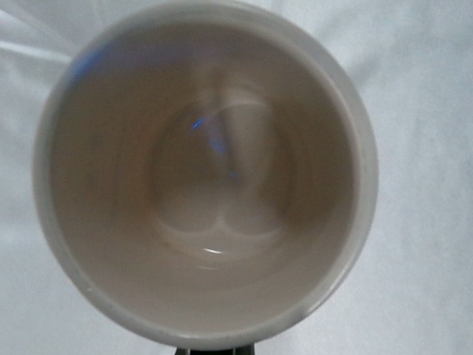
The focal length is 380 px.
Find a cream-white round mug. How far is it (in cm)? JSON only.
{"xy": [205, 157], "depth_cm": 18.6}
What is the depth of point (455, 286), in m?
0.29
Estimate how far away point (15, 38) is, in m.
0.28
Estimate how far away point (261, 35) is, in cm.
12.1
